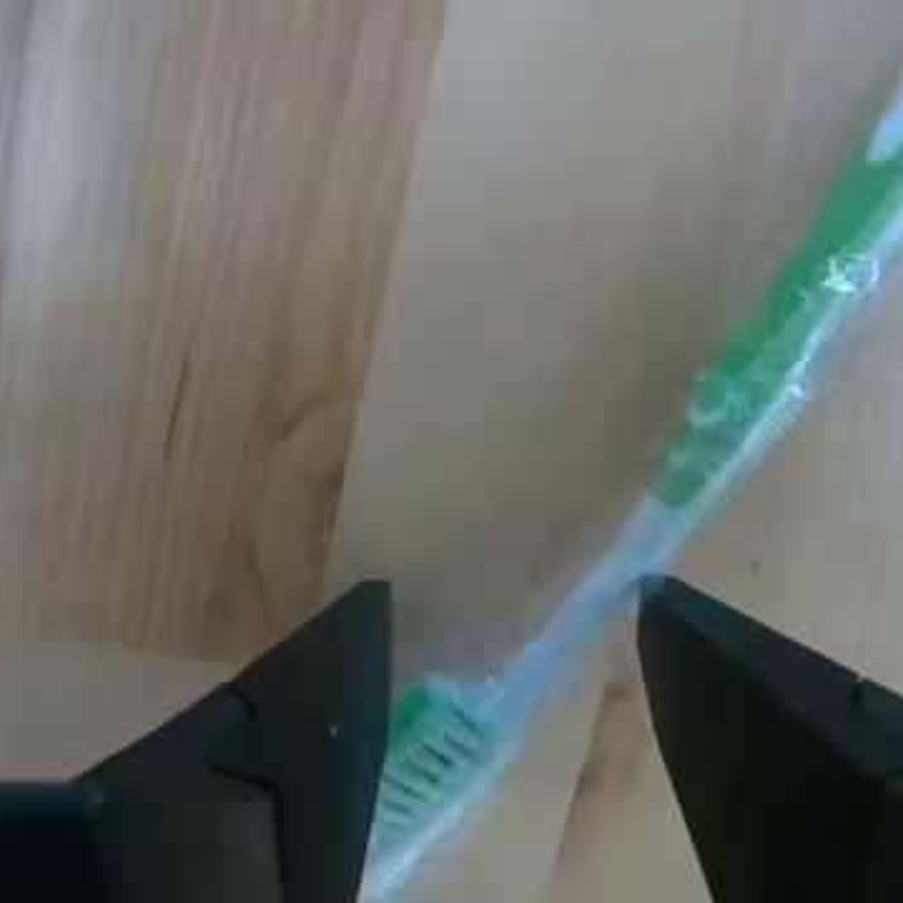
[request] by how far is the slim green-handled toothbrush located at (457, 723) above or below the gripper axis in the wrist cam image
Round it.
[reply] 0.02 m down.
